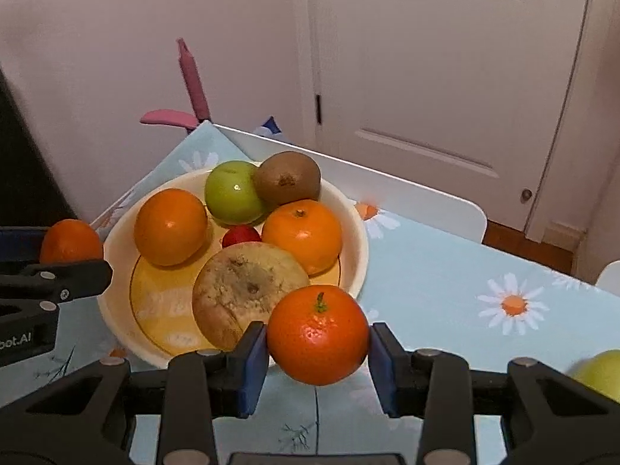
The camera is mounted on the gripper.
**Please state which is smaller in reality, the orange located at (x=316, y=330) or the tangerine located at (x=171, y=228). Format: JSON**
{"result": "orange"}

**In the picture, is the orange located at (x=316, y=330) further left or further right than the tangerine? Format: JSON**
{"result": "right"}

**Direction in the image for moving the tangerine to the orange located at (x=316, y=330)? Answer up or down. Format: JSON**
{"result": "down"}

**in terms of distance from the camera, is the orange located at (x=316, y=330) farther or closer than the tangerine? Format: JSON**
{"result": "closer"}

